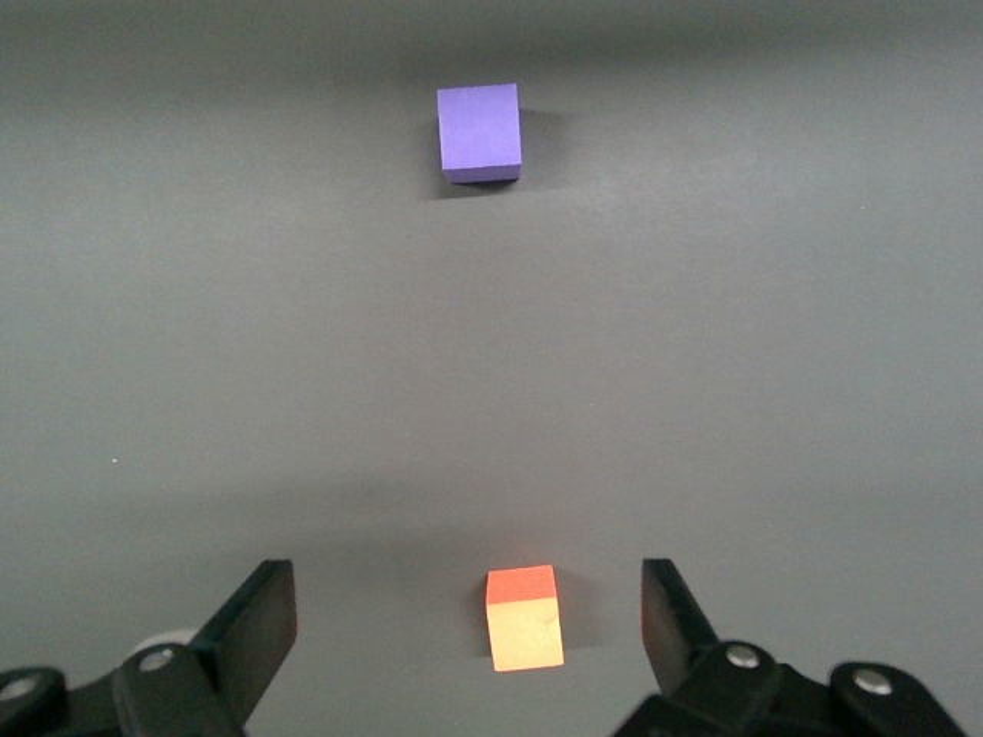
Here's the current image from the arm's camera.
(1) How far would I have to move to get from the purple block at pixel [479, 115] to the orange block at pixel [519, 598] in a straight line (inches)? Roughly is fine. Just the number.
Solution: 16
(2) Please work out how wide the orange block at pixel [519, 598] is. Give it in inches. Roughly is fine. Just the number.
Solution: 2
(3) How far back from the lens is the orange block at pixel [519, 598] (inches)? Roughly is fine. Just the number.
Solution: 20
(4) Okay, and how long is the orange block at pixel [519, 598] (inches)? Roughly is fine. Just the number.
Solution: 3
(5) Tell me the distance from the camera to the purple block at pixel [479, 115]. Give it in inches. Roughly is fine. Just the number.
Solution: 18
